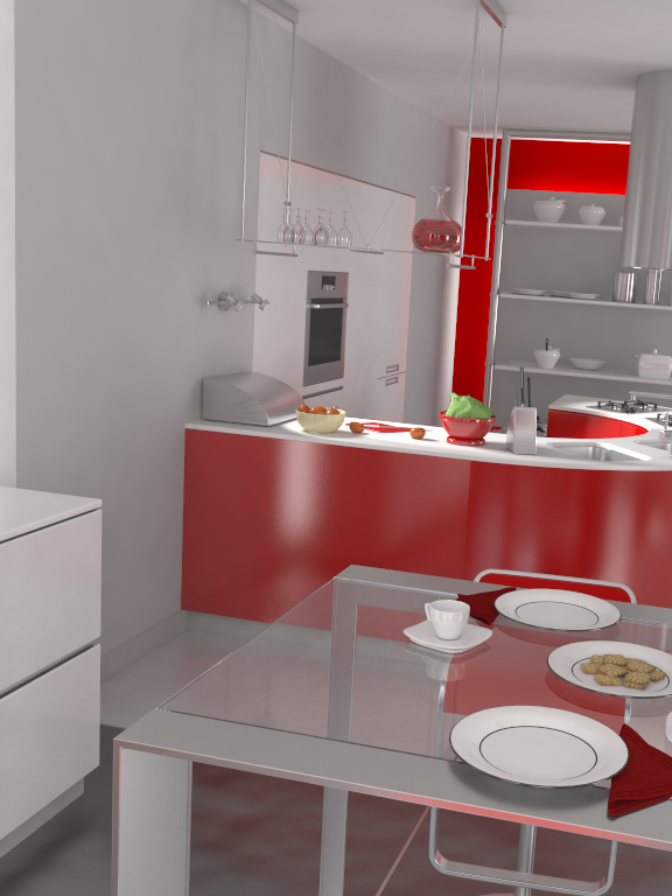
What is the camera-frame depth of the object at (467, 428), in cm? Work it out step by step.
Opposite edges: (439, 418), (493, 422)
Real size parallel to the image plane ≈ 22.0 cm
Apparent size = √((493 − 439)² + (422 − 418)²) = 54 px
Focal length ≈ 1030 px
Distance = focal length × real size / apparent size = 1030 × 22.0 / 54 = 419.6 cm
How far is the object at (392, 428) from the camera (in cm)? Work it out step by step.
Opposite edges: (364, 427), (414, 428)
Real size parallel to the image plane ≈ 21.6 cm
Apparent size = √((414 − 364)² + (428 − 427)²) = 50 px
Distance = focal length × real size / apparent size = 1030 × 21.6 / 50 = 445.0 cm
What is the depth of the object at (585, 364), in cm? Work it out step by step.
Opposite edges: (570, 360), (605, 362)
Real size parallel to the image plane ≈ 25.7 cm
Apparent size = √((605 − 570)² + (362 − 360)²) = 35 px
Distance = focal length × real size / apparent size = 1030 × 25.7 / 35 = 756.3 cm
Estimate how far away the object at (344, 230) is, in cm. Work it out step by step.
Opposite edges: (346, 211), (343, 248)
Real size parallel to the image plane ≈ 14.8 cm
Apparent size = √((346 − 343)² + (248 − 211)²) = 37 px
Distance = focal length × real size / apparent size = 1030 × 14.8 / 37 = 412.0 cm
